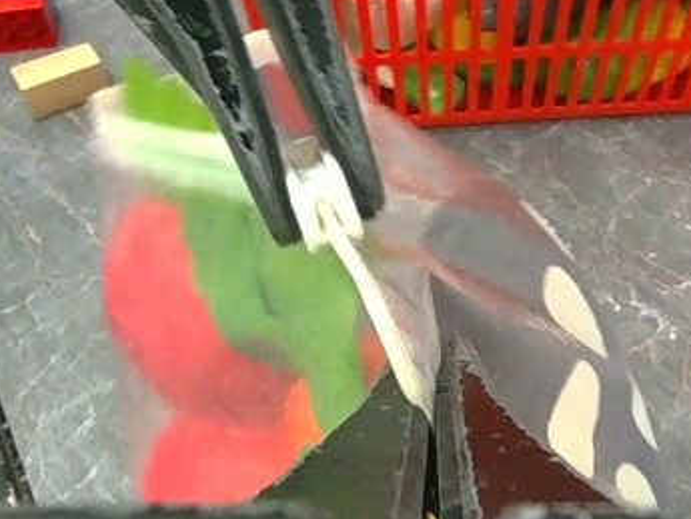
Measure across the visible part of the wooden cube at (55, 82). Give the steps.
True span ≈ 5.0 cm
Opposite edges: (21, 95), (102, 65)
Span in the image = √((102 - 21)² + (95 - 65)²) = 86 px
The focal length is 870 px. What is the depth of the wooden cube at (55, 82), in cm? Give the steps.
Distance from the camera = focal length × true span / span in the image = 870 × 5.0 / 86 = 50.6 cm
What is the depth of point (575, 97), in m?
0.518
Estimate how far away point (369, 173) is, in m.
0.142
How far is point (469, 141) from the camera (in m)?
0.528
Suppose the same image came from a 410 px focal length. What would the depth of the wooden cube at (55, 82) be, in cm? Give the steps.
Distance from the camera = focal length × true span / span in the image = 410 × 5.0 / 86 = 23.8 cm
